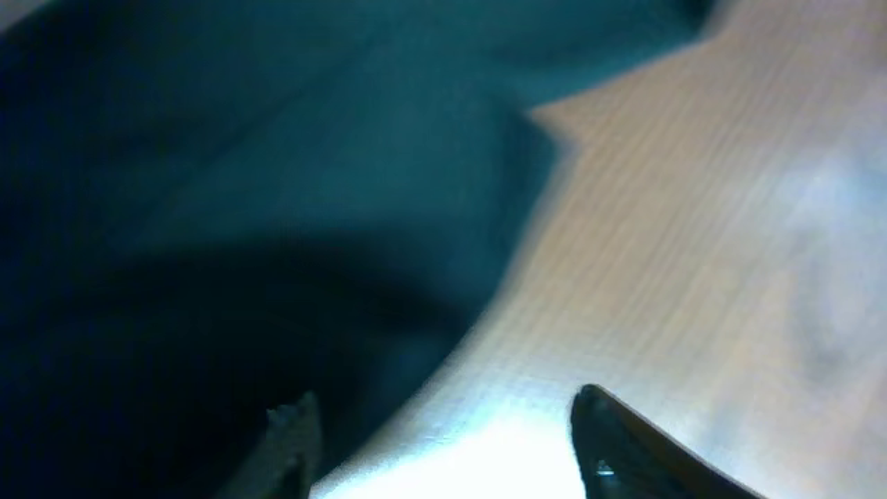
| required lateral move for the black cloth at 250,208 | left |
| axial distance tip to the black cloth at 250,208 (inches) | 2.0 |
| wrist cam up-down from the gripper axis to the black cloth at 250,208 (inches) | up 1.0 |
